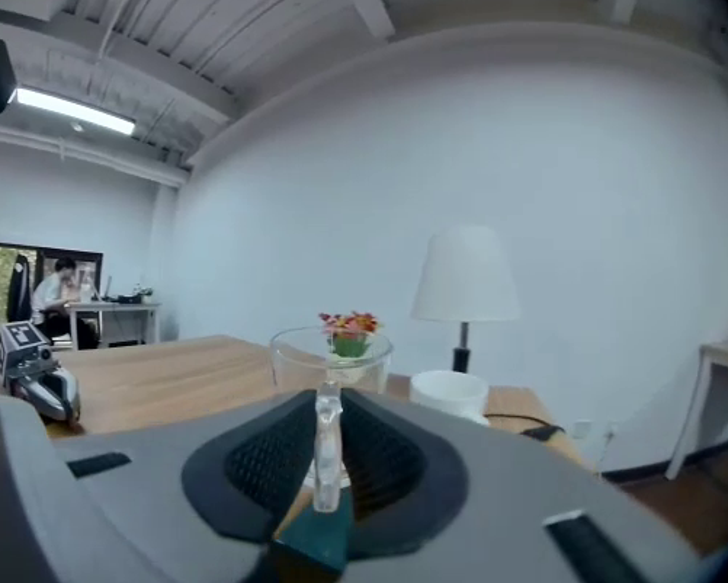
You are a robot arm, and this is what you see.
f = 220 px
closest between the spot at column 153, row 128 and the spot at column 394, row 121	The spot at column 394, row 121
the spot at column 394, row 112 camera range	112.4 cm
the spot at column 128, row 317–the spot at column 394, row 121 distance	364.6 cm
